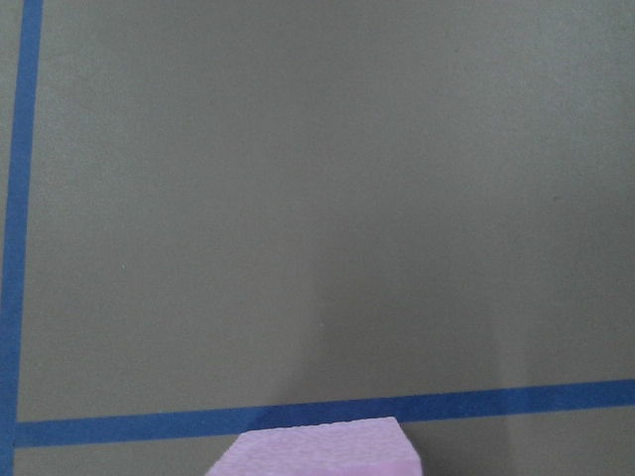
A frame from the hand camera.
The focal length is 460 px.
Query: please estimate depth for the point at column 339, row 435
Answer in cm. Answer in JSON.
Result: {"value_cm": 16.3}
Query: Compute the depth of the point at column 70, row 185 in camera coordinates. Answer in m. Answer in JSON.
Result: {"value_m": 0.211}
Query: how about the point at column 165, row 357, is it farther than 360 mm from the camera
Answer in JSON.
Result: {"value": false}
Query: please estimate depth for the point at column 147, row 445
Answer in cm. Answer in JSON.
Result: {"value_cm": 18.7}
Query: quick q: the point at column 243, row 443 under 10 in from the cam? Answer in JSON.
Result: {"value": true}
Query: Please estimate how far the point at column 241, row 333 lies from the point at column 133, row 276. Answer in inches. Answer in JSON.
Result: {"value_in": 2.1}
